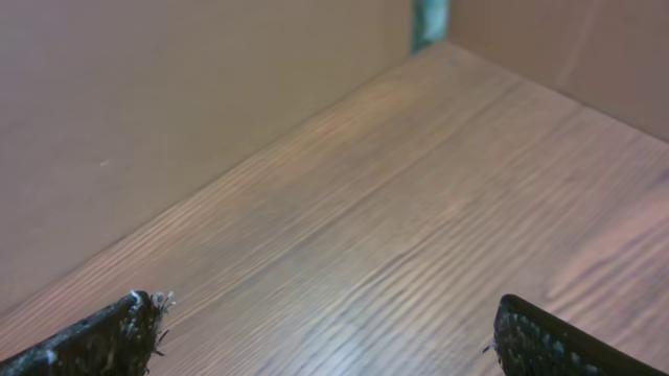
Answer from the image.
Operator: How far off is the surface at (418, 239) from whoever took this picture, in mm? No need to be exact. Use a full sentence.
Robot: The distance between the lens and the surface at (418, 239) is 379 millimeters.
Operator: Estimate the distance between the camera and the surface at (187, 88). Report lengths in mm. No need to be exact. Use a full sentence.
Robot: Measured from the camera, the surface at (187, 88) is 387 millimeters away.
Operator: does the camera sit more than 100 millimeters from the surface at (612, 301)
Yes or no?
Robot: yes
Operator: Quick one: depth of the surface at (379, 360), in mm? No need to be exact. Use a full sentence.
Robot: The surface at (379, 360) lies at roughly 316 millimeters from the camera.
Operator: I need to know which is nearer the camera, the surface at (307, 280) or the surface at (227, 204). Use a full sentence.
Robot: The surface at (307, 280) and the surface at (227, 204) differ in depth, and the closer of them is the surface at (307, 280).
